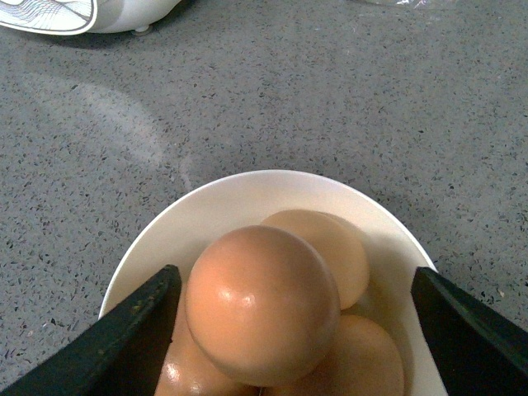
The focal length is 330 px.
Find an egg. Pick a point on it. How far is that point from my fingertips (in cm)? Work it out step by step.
Where the fingertips would meet: pixel (290, 275), depth ≈ 10.0 cm
Egg: pixel (262, 297), depth ≈ 7.7 cm
Forward = object depth − fingertip depth = 7.7 − 10.0 = -2.3 cm
Right of the fingertips ≈ -0.8 cm
Down from the fingertips ≈ 0.0 cm
Distance = √(forward² + right² + down²) = √((-2.3)² + (-0.8)² + 0.0²) = 2.4 cm
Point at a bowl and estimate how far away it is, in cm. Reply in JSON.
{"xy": [237, 201], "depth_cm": 14.0}
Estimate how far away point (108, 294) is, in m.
0.114
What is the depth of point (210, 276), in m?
0.079
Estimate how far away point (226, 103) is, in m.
0.228
